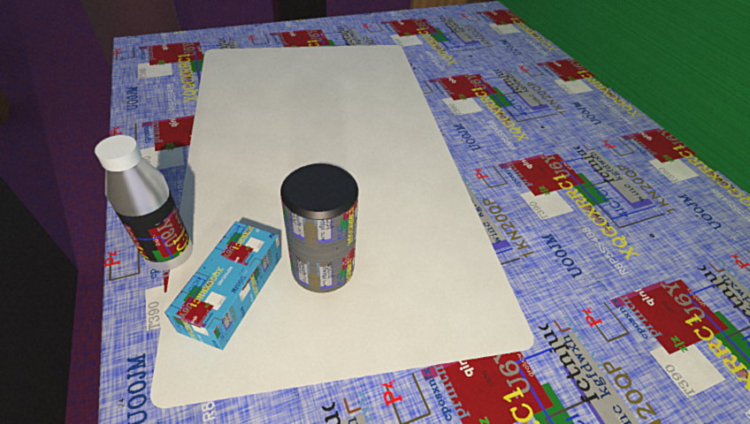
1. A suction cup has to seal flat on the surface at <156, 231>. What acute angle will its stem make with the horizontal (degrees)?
0
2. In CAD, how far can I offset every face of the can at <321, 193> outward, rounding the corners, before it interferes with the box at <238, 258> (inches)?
0.5
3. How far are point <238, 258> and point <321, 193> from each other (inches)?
4.5
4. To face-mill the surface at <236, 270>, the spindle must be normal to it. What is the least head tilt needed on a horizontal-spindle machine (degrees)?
90
